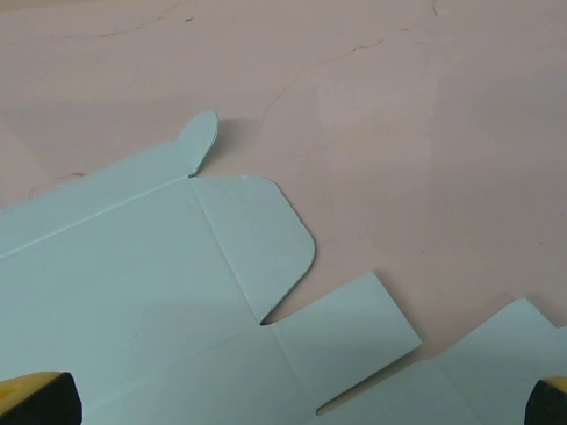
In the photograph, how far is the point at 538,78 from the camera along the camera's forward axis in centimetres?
24.6

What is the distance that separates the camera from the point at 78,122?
301 millimetres

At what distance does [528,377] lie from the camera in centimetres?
14.6

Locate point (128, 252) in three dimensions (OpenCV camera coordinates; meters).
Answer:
(-0.074, 0.019, 0.218)

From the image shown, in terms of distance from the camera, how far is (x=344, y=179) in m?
0.22

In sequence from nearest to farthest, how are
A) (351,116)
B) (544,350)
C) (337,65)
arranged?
(544,350) < (351,116) < (337,65)

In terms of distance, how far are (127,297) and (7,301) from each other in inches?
2.41

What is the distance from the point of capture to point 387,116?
248 mm

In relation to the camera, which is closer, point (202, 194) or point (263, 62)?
point (202, 194)

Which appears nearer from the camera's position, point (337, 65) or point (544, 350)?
point (544, 350)

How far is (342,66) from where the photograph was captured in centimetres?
28.7

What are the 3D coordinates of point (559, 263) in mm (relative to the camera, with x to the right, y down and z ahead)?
(107, 20, 172)

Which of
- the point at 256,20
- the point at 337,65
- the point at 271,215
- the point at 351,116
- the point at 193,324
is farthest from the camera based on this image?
the point at 256,20

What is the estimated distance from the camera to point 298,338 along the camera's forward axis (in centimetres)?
17.2

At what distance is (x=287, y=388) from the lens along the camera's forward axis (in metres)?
0.16

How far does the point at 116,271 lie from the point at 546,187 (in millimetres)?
197

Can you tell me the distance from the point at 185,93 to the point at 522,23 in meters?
0.22

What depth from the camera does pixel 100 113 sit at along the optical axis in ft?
1.00

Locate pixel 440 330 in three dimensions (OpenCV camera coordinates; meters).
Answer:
(0.058, 0.043, 0.164)

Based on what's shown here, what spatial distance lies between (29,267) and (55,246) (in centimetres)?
1.5

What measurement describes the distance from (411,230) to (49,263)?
0.565 ft

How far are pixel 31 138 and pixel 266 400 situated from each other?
9.40 inches

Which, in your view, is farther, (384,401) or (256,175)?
(256,175)
